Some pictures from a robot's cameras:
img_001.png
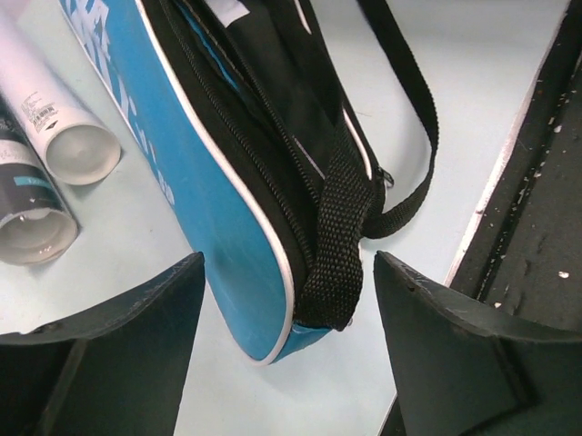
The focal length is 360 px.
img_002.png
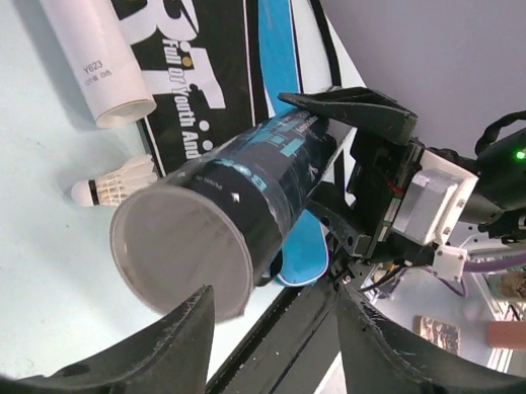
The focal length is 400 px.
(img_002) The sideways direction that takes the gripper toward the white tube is left.
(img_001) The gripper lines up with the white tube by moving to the left.
